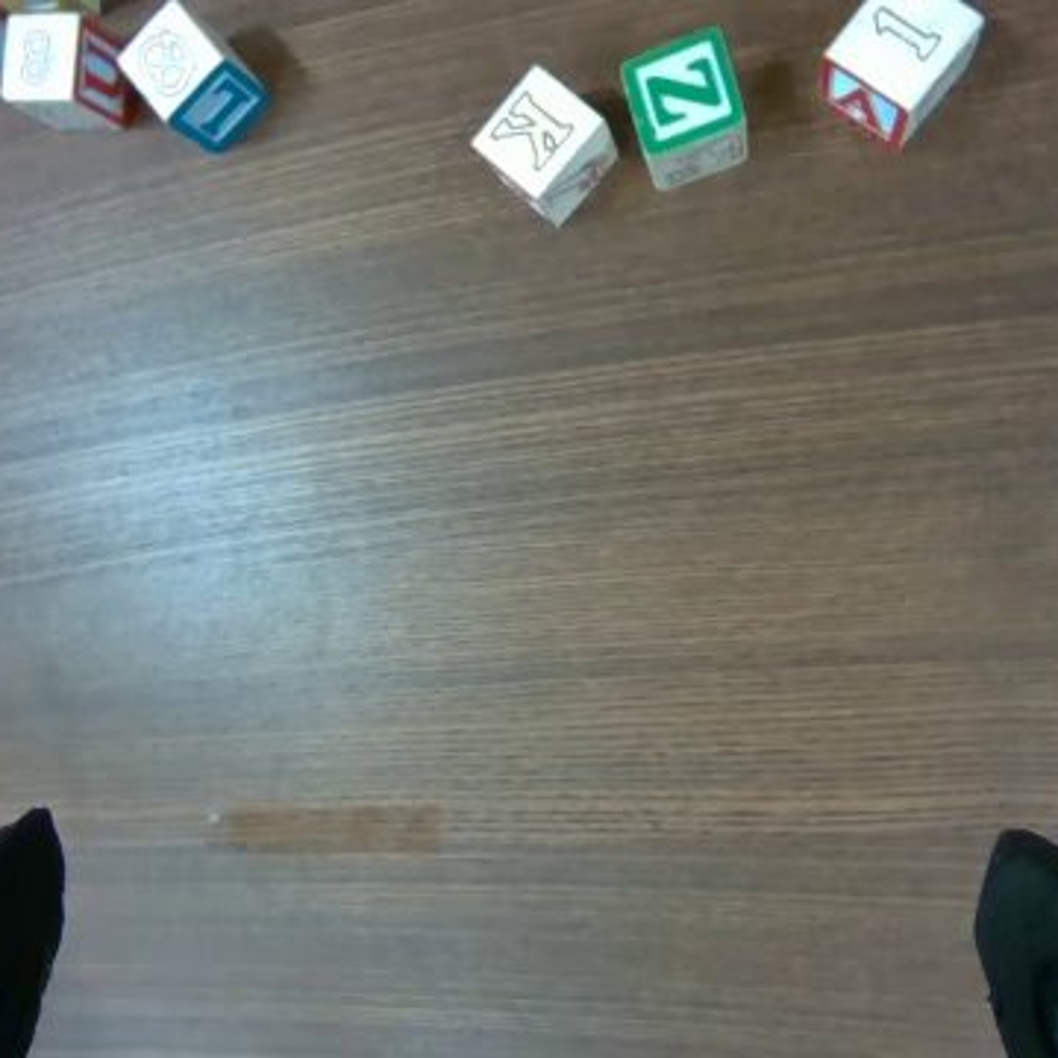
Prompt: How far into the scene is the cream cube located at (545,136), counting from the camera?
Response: 280 mm.

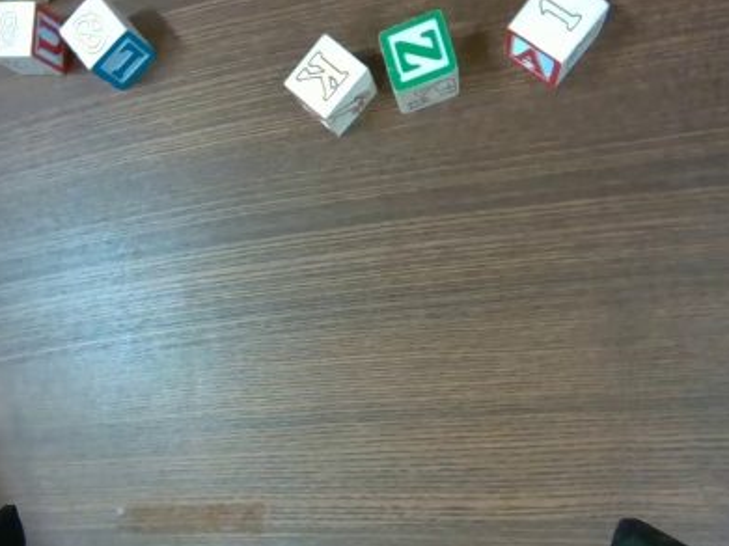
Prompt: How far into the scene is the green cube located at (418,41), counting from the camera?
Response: 270 mm.

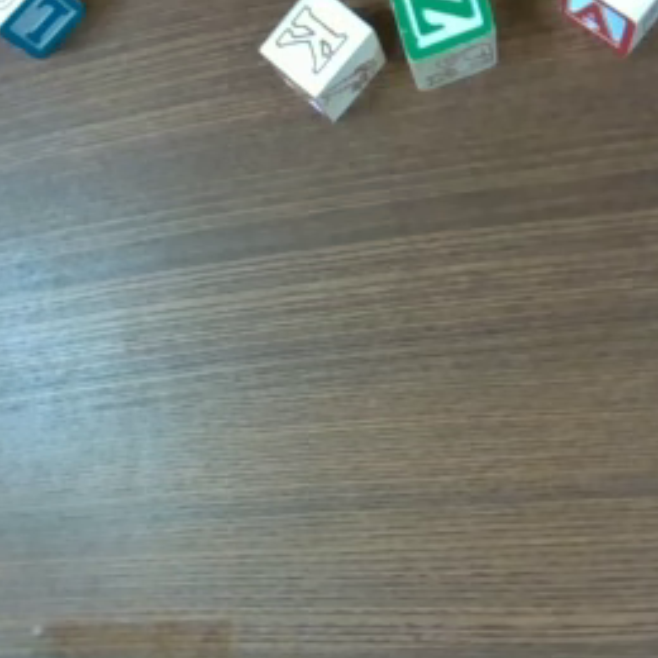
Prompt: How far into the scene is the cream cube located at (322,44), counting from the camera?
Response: 280 mm.

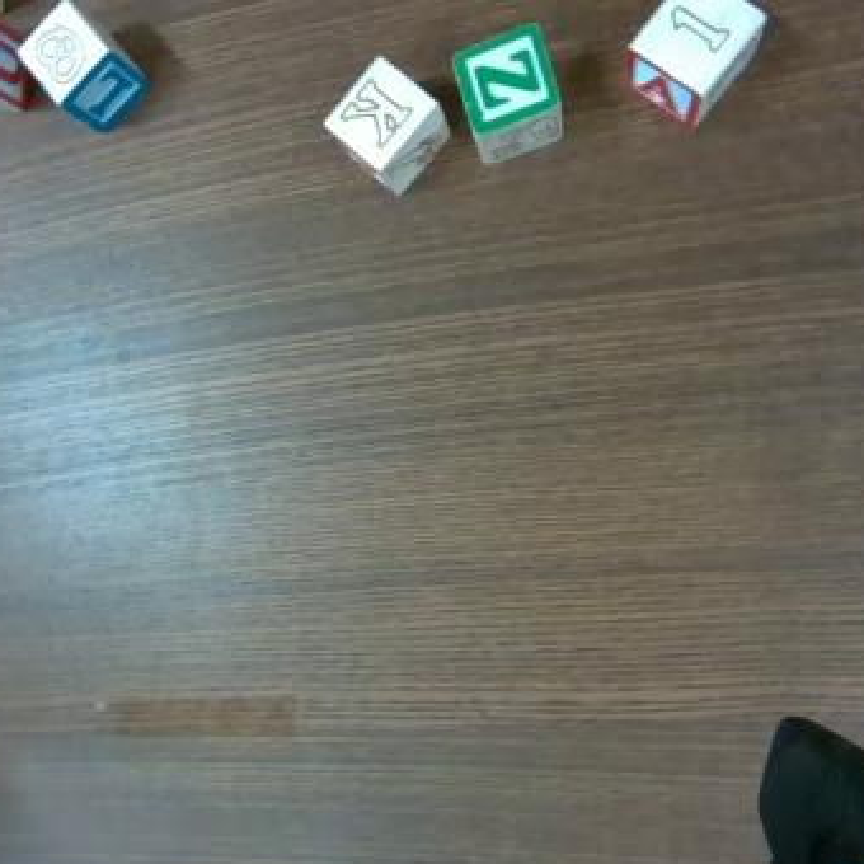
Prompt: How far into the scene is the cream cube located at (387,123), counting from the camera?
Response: 280 mm.

